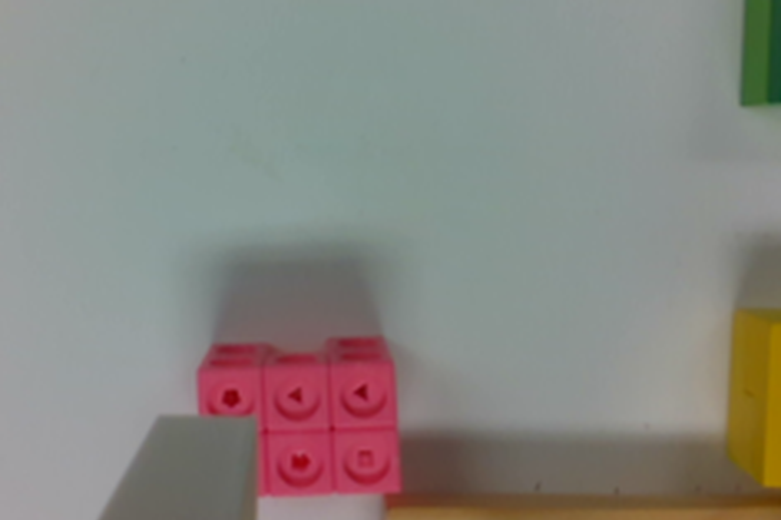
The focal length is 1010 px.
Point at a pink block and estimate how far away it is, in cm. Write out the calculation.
Position in the image: (365, 455)
Edges: (335, 460), (398, 460)
Size in the image = 398 - 335 = 63 px
Real size ~ 1.8 cm
Depth = focal length * real size / size in the image = 1010 * 1.8 / 63 = 28.9 cm
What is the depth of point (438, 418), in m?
0.336
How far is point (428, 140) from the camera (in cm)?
33.2
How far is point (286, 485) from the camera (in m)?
0.298
